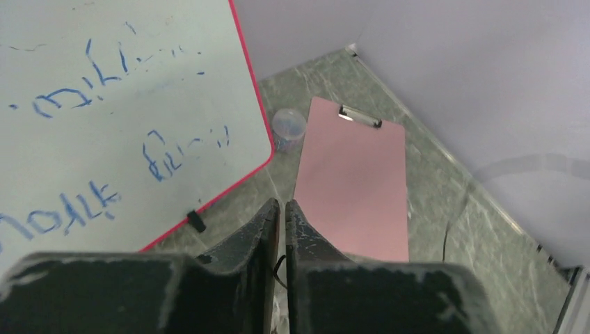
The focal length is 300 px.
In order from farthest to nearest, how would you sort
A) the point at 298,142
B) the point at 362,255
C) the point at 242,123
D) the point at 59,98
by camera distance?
the point at 298,142 > the point at 362,255 > the point at 242,123 > the point at 59,98

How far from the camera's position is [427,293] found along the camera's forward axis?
0.032m

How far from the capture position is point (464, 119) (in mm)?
657

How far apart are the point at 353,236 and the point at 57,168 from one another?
0.411 m

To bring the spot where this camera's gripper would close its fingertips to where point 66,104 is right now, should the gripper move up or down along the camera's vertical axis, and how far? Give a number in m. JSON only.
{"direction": "up", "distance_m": 0.078}

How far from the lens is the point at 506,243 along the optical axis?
1.966ft

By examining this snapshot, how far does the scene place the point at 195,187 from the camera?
404 mm

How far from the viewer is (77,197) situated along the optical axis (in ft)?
1.013

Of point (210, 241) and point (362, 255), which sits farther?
point (362, 255)

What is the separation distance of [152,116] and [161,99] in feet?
0.071

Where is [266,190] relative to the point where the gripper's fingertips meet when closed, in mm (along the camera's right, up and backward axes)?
(-40, -18, -350)

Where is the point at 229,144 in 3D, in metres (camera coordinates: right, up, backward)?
(-0.090, 0.034, -0.420)

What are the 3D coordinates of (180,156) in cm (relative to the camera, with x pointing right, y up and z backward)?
(-14.2, 1.6, -37.5)

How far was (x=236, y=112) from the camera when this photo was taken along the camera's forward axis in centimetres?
41.1

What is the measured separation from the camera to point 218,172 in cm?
42.2

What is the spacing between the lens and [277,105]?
1.937 feet

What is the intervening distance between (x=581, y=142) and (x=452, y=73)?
255 millimetres

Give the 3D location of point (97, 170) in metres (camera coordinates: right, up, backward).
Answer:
(-0.208, -0.001, -0.315)

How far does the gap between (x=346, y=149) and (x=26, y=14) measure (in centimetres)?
47.9

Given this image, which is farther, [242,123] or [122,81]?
[242,123]

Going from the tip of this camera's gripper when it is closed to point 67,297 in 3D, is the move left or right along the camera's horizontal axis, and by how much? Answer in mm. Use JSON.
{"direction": "left", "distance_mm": 18}

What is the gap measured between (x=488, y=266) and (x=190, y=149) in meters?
0.567

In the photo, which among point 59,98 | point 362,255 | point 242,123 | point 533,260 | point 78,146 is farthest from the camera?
point 533,260

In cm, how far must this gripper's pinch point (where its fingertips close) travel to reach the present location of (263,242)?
5.9

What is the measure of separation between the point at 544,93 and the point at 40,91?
28.61 inches

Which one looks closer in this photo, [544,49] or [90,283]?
[90,283]

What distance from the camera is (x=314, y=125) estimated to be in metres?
0.593
